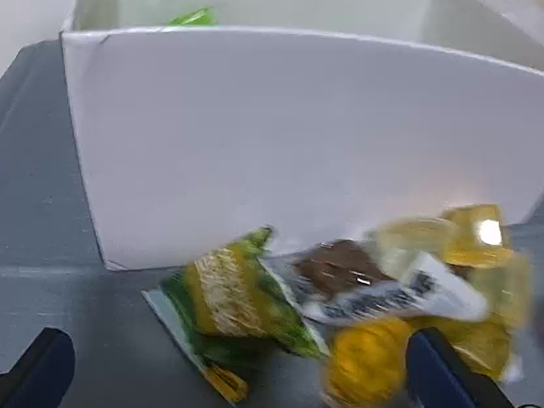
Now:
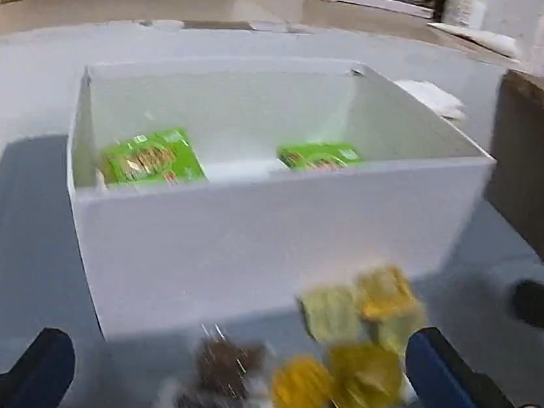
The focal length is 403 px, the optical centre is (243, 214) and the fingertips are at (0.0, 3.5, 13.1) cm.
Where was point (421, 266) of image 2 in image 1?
[511, 212]
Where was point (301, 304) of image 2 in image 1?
[370, 238]
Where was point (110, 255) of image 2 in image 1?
[112, 121]
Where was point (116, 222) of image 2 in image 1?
[122, 71]
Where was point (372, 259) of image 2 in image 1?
[457, 194]
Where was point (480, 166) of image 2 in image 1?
out of view
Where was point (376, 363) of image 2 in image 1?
[474, 330]
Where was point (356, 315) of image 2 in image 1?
[441, 259]
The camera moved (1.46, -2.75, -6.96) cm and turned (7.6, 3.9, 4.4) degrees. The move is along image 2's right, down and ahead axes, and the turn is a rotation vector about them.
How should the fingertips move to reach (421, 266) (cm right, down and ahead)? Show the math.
In image 1: (511, 212)
Lens distortion: too large to triangulate
Estimated depth ≈ 31.3 cm
Right of the camera ≈ 14.9 cm
Down from the camera ≈ 4.4 cm
Offset = (right, down, depth) - fingertips = (14.9, 4.4, 31.3) - (0.0, 3.5, 13.1) = (14.9, 0.9, 18.2) cm
If I closed now, would that point be between the fingertips? no
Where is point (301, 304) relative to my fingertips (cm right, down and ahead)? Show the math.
In image 1: (370, 238)
Lens distortion: small
Corrected for the turn = (370, 238) rotated by (-7.6, -3.9, -4.4) degrees = (346, 283)
Disparity in x = 346 - 301 = 45 px
Pixels from centre = 346 - 243 = 103 px
Depth = (focal length · move right - pixels from centre · move ahead) / disparity = (403 · 1.46 - 103 · (-6.96)) / 45 = (588.38 - (-716.88)) / 45 = 1305.26 / 45 = 29.0 cm
Right of the camera ≈ 4.2 cm
Down from the camera ≈ 6.6 cm
Offset = (right, down, depth) - fingertips = (4.2, 6.6, 29.0) - (0.0, 3.5, 13.1) = (4.2, 3.1, 15.9) cm
If I closed now, would that point be between the fingertips? no
